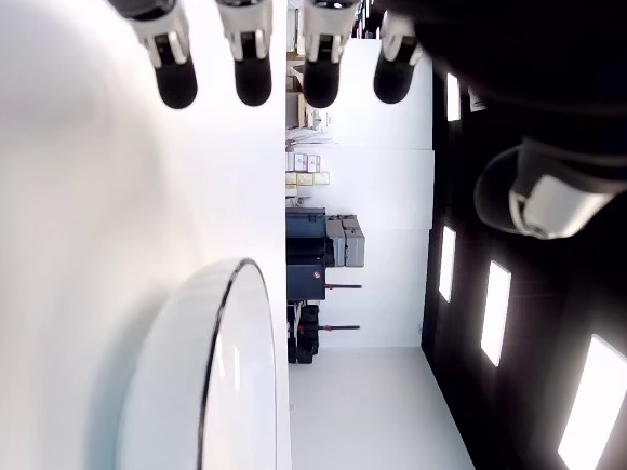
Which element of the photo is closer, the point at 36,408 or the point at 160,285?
the point at 36,408

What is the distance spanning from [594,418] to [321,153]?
3.06 m

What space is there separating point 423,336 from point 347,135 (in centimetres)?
203.7

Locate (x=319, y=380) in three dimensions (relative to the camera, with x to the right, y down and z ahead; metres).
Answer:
(0.046, 1.222, 3.657)

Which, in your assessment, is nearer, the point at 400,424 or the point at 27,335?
the point at 27,335

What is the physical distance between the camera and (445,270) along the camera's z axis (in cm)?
380.3

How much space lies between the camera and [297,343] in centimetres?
395.6

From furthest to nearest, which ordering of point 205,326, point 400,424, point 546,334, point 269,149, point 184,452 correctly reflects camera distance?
point 400,424, point 546,334, point 269,149, point 205,326, point 184,452

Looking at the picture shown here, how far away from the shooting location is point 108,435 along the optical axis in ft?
0.37

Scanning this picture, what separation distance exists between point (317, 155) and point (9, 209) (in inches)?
155.59

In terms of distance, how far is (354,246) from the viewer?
3.73m

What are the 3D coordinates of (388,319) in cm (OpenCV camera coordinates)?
(71.8, 81.0, 426.5)

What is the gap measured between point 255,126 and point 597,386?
2.30 metres

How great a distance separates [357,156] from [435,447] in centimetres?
252.9

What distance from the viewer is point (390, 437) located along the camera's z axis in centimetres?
301.4

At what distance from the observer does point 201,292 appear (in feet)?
0.42

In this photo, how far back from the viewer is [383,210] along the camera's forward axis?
159.52 inches

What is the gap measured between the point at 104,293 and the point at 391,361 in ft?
13.41

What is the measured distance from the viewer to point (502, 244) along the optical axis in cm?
308.9

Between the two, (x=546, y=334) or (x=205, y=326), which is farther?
(x=546, y=334)

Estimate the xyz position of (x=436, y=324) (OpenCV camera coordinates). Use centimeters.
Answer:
(113.6, 83.6, 404.8)

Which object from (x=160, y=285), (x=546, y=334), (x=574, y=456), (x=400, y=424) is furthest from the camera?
(x=400, y=424)

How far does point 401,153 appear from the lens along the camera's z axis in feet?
12.98
